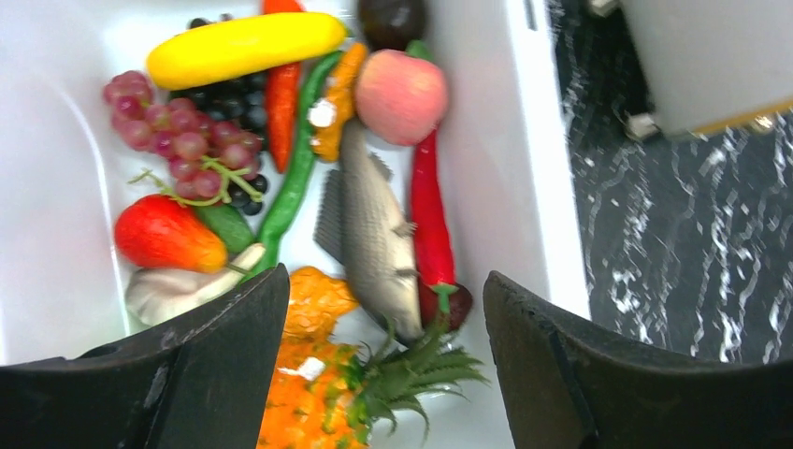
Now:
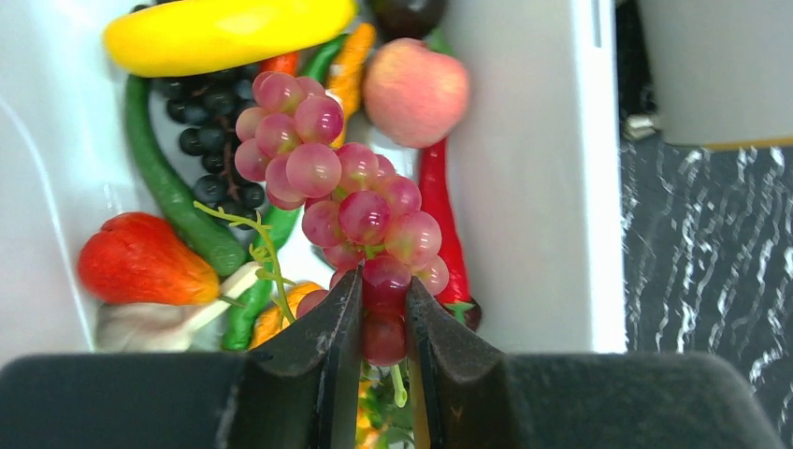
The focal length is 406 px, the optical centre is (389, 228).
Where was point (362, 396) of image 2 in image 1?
[343, 362]
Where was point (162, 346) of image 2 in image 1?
[174, 306]
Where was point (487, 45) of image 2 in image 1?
[456, 47]
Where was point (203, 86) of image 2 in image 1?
[221, 96]
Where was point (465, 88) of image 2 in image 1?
[438, 86]
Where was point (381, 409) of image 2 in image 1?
[360, 376]
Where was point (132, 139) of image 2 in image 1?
hidden
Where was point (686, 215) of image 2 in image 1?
[715, 218]
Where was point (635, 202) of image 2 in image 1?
[649, 204]
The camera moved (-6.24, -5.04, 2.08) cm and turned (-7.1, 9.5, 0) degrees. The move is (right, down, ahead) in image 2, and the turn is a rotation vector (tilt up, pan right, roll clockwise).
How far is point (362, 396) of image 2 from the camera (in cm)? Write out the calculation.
Same point in image 1: (343, 362)
Lens distortion: small
Without the rotation = (343, 362) rotated by (7.1, -9.5, 0) degrees = (275, 311)
Parallax in x = 275 - 362 = -87 px
Pixels from centre = 275 - 389 = -114 px
Depth = (focal length * move right - pixels from centre * move ahead) / parallax = (406 * (-6.24) - (-114) * 2.08) / (-87) = (-2533.44 - (-237.12)) / (-87) = -2296.32 / (-87) = 26.4 cm
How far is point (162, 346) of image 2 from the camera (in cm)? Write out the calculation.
Same point in image 1: (174, 306)
Lens distortion: small
Without the rotation = (174, 306) rotated by (7.1, -9.5, 0) degrees = (83, 260)
Parallax in y = 260 - 346 = -86 px
Pixels from centre = 260 - 228 = 32 px
Depth = (focal length * move down - pixels from centre * move ahead) / parallax = (406 * (-5.04) - 32 * 2.08) / (-86) = (-2046.24 - 66.56) / (-86) = -2112.8 / (-86) = 24.6 cm
